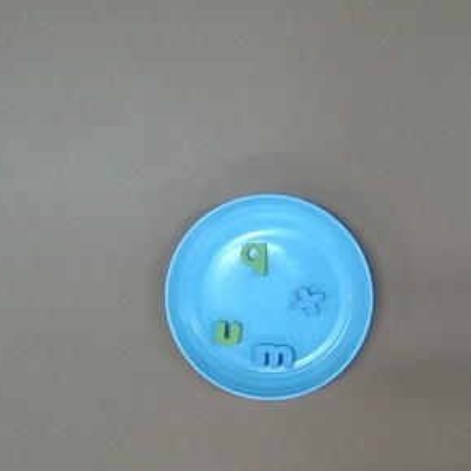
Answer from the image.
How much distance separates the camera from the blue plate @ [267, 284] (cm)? 62.1
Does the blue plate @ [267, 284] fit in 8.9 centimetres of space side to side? Nope.
